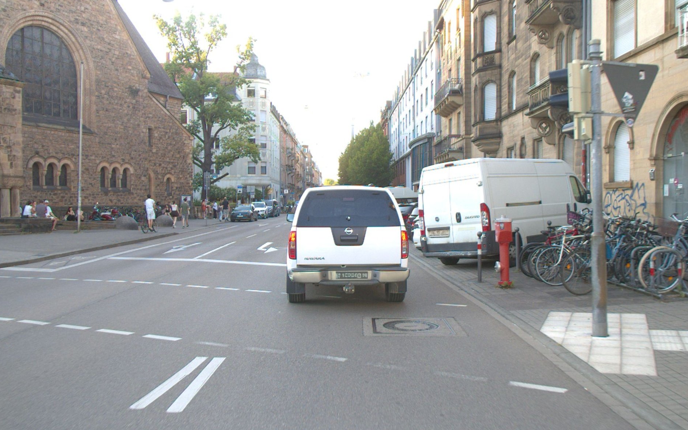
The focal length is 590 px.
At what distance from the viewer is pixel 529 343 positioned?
651cm

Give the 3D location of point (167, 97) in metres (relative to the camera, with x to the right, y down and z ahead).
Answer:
(-15.98, -10.12, 53.43)

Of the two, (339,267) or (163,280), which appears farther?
(163,280)

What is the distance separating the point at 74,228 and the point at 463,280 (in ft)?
81.5

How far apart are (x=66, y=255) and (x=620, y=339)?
17042 mm

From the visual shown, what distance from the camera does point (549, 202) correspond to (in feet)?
48.5

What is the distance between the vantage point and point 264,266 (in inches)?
576

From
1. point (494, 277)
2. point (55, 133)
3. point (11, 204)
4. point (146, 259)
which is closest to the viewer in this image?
point (494, 277)

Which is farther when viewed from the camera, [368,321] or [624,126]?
[624,126]

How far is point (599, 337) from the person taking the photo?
21.6 feet

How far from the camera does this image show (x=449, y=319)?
7.81 metres

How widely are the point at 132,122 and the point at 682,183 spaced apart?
38.1 meters

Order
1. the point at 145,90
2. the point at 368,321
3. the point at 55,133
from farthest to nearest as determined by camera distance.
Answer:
the point at 145,90
the point at 55,133
the point at 368,321

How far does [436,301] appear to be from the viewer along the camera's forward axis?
9.21 metres

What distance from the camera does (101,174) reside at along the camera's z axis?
136 feet

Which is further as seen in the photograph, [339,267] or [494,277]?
[494,277]

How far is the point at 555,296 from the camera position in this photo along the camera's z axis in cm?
931

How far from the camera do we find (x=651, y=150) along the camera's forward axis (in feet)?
54.7

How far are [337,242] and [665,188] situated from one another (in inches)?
487

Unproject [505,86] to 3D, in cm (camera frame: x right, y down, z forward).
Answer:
(859, -653, 3140)

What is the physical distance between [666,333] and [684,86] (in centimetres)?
1082

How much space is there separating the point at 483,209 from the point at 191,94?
198 ft

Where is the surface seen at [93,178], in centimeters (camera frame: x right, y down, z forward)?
(-1720, -242, 4070)
